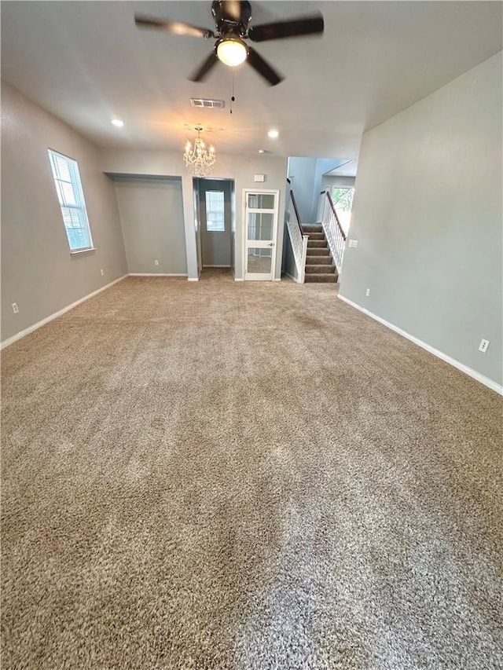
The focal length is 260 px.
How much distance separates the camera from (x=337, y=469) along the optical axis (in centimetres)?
150

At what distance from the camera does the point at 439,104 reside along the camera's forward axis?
2721 millimetres

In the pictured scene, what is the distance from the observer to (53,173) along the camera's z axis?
3.74 meters

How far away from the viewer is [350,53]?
2.23 meters

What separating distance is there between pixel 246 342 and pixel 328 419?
1481mm

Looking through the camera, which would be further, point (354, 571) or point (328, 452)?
point (328, 452)

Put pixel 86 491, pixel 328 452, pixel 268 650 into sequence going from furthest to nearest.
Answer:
pixel 328 452
pixel 86 491
pixel 268 650

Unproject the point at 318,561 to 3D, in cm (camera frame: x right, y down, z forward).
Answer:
(28, 94, 108)

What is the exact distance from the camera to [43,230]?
349cm

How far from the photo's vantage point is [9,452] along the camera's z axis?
61.4 inches

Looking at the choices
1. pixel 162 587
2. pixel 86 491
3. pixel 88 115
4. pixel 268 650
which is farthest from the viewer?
pixel 88 115

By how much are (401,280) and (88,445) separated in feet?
12.4

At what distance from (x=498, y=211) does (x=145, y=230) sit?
656cm

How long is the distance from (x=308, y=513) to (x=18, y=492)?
1.48 metres

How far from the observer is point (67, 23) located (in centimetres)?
201

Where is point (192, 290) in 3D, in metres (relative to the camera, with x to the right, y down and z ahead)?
(-1.24, -0.94, 5.42)

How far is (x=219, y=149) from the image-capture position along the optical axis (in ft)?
17.2

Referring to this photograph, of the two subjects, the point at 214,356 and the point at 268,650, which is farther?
the point at 214,356

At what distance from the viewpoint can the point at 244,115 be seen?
3.58 metres

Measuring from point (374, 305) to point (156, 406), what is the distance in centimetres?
348

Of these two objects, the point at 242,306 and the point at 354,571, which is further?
the point at 242,306

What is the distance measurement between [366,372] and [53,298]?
4.25 metres

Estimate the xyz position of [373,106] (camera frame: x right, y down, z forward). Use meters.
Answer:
(1.50, -2.80, 3.17)
